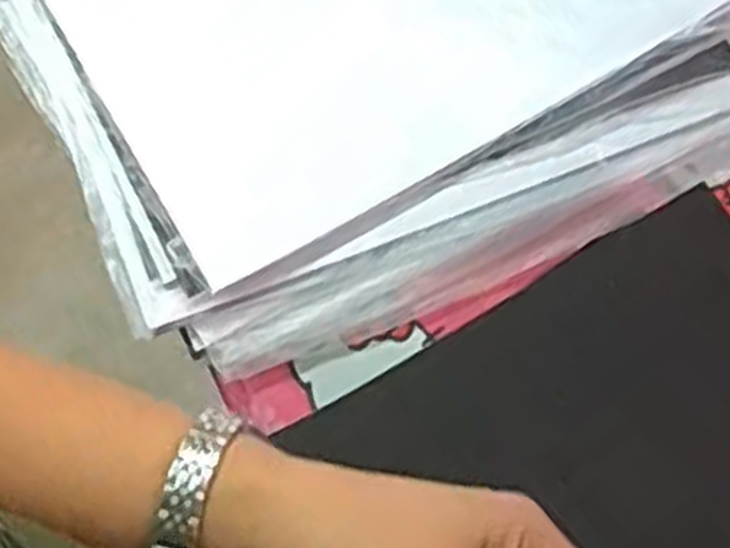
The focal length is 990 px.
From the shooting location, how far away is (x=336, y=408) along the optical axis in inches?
20.37

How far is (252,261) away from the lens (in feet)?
1.786

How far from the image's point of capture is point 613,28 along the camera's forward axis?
602 mm

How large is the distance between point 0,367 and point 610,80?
1.313 ft

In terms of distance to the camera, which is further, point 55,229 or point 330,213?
point 55,229

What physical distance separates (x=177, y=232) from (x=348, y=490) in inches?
9.74

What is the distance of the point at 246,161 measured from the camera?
1.878 feet

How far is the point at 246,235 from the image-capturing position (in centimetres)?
55.2

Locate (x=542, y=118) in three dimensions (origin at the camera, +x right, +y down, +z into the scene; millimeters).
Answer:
(104, -92, 586)

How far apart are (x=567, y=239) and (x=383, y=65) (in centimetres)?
14.9

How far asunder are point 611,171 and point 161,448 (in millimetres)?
352

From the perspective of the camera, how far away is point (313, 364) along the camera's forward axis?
1.852 ft

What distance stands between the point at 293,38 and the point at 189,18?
2.60 inches

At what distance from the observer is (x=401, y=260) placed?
570 millimetres

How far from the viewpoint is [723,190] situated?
0.608 metres

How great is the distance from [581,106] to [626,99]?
2.9 cm

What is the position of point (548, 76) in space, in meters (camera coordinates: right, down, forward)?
(0.109, -0.118, 0.592)

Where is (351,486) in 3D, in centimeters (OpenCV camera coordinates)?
(-0.5, 7.0, 33.6)

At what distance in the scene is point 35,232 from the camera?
1356 mm
